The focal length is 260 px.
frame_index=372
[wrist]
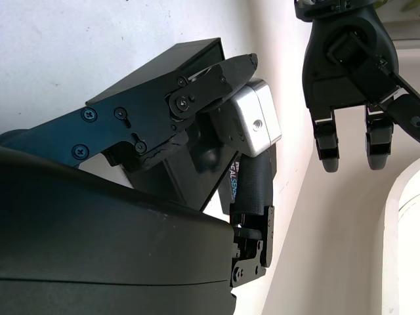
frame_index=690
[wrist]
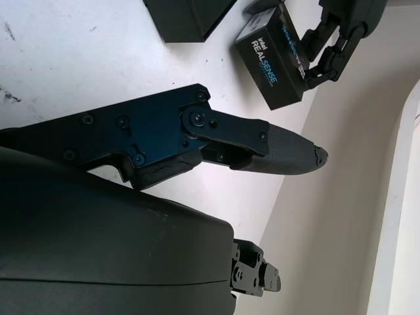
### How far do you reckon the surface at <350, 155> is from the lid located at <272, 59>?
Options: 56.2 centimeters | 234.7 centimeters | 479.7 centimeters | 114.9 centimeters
56.2 centimeters

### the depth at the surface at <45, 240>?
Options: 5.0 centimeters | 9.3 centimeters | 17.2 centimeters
5.0 centimeters

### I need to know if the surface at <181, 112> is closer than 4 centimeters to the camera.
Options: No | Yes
No

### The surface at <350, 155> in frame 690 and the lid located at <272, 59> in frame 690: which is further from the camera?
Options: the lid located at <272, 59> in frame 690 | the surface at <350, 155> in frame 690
the surface at <350, 155> in frame 690

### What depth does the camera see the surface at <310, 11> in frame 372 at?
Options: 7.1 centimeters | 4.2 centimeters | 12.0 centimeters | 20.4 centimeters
20.4 centimeters

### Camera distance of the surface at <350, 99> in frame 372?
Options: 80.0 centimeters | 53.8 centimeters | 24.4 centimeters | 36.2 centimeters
24.4 centimeters

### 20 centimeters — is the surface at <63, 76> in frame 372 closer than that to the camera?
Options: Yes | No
Yes

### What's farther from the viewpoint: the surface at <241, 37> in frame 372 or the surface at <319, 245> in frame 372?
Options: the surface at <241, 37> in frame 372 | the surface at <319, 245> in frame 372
the surface at <319, 245> in frame 372

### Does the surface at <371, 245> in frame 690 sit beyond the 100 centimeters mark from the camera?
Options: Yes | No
No

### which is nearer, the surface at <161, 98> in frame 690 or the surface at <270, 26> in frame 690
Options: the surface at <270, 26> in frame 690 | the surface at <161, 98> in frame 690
the surface at <161, 98> in frame 690

